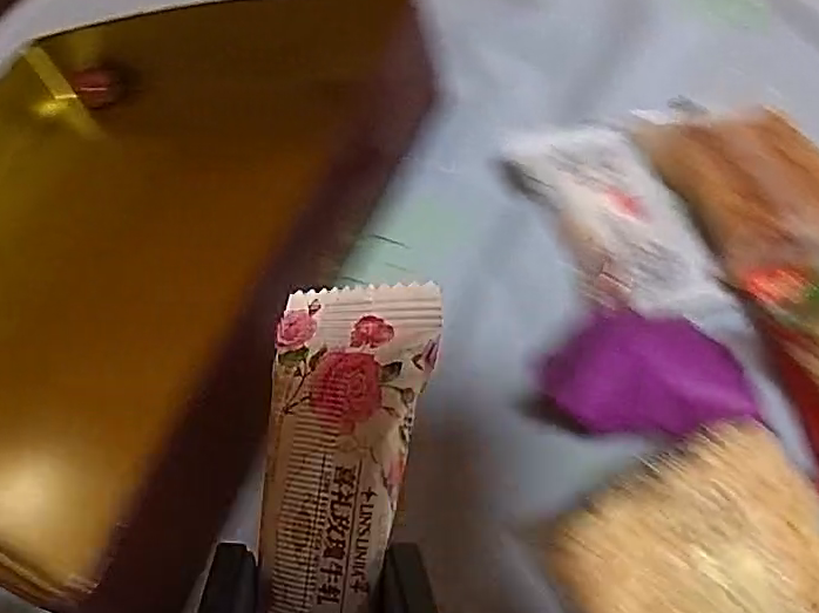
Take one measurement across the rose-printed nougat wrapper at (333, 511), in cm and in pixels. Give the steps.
Physical size: about 2.1 cm
Opposite edges: (262, 504), (392, 517)
Size in the image = sqrt((392 - 262)^2 + (517 - 504)^2) = 131 px
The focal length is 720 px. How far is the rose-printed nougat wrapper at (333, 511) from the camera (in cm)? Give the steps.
Distance = focal length * physical size / size in the image = 720 * 2.1 / 131 = 11.5 cm
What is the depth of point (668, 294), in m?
0.21
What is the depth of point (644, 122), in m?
0.25
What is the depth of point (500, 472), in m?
0.21
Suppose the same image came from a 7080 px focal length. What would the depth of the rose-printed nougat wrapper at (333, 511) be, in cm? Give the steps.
Distance = focal length * physical size / size in the image = 7080 * 2.1 / 131 = 113.5 cm
